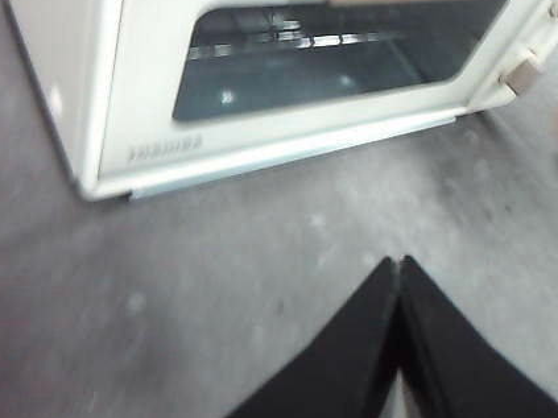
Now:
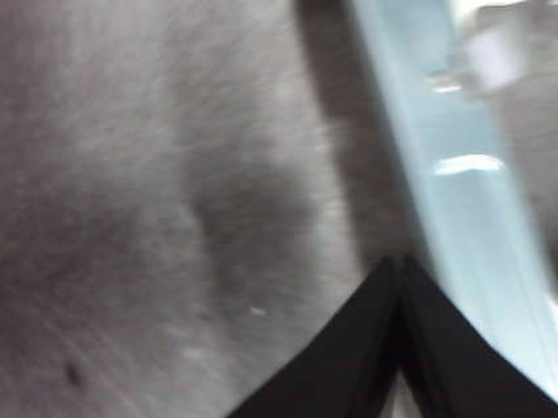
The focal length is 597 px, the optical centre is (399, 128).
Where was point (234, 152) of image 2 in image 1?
[76, 322]
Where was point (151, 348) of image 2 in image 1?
out of view
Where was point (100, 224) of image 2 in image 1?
[6, 370]
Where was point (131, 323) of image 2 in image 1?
[25, 414]
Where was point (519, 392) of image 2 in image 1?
on the gripper
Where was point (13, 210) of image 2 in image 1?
out of view
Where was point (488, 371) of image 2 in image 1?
on the gripper
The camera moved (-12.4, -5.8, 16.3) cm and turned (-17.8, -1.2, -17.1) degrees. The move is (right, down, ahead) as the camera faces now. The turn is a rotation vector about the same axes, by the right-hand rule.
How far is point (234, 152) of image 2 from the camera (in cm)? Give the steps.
Match in image 1: (76, 322)
Lens distortion: small
Corrected for the turn = (76, 322) rotated by (17.8, 1.2, 17.1) degrees = (86, 35)
Disparity in x = 86 - 234 = -148 px
Pixels from centre = 86 - 399 = -313 px
Depth = (focal length * move right - pixels from centre * move ahead) / disparity = (597 * (-12.4) - (-313) * 16.3) / (-148) = (-7402.8 - (-5101.9)) / (-148) = -2300.9 / (-148) = 15.5 cm
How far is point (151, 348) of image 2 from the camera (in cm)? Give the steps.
Match in image 1: out of view, so can't triangulate
Depth by eye ≈ 13.9 cm
